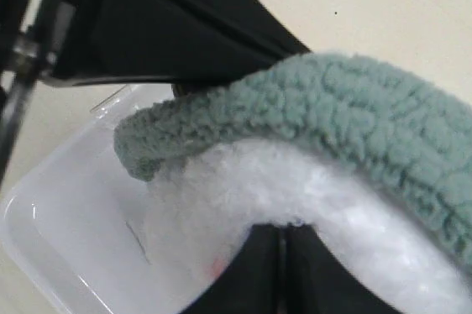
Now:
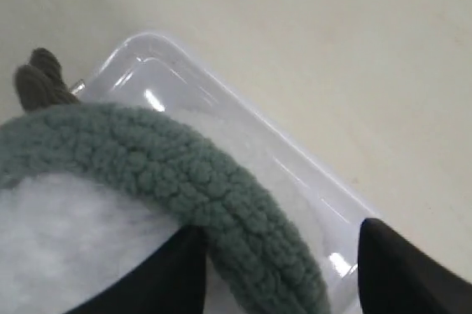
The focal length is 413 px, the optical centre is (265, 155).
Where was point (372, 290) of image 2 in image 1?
on the gripper
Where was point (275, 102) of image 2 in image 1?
hidden
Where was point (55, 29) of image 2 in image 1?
hidden
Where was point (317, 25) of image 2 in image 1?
[384, 43]
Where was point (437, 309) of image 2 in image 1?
on the gripper
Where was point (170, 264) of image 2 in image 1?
on the gripper
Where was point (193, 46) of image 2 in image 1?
hidden
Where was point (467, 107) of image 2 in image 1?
out of view
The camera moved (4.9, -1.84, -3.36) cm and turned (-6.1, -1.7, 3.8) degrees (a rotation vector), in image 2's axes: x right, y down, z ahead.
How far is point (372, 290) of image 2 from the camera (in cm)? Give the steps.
In image 1: it moves with the camera, so can't triangulate
Depth by eye ≈ 10.5 cm
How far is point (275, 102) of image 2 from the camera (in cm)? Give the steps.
In image 1: hidden, so can't triangulate
Depth by eye ≈ 32.3 cm
